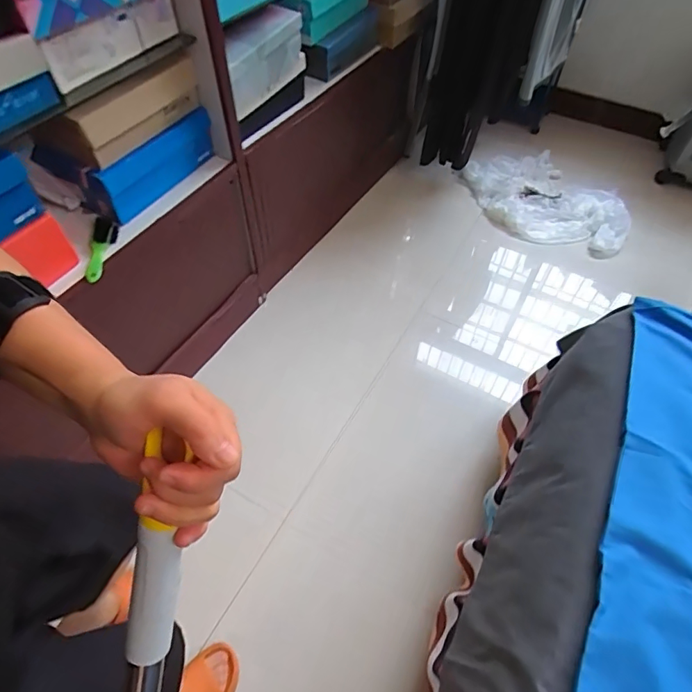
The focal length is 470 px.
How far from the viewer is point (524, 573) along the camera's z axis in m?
0.708

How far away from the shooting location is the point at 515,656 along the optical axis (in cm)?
63.0

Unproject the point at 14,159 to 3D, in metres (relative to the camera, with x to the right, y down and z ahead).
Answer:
(-0.553, -0.311, 0.786)

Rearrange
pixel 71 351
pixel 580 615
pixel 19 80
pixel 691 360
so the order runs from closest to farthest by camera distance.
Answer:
1. pixel 71 351
2. pixel 580 615
3. pixel 19 80
4. pixel 691 360

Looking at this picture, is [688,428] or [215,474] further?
[688,428]

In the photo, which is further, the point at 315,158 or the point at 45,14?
the point at 315,158

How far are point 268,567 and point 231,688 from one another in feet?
1.007

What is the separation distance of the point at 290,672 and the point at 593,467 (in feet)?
2.894

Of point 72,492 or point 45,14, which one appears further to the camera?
point 45,14

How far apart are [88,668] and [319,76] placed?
1447 mm

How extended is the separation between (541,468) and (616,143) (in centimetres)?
180.4

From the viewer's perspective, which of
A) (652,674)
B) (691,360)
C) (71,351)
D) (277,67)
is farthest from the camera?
(277,67)

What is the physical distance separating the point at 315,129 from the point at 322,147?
0.067 m

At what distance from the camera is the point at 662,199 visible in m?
2.007

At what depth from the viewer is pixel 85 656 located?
21.08 inches

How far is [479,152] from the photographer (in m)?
2.080

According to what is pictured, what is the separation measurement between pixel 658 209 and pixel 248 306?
1.802 meters

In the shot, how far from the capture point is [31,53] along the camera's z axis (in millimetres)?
718

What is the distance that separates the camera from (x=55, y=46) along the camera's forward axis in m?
0.772

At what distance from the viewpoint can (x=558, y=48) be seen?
159.9 cm

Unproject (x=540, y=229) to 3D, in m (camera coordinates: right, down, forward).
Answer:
(0.741, -0.443, 1.799)

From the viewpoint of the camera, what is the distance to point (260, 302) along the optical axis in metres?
1.553

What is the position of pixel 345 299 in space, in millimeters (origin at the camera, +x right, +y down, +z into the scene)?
(-2, -199, 2006)
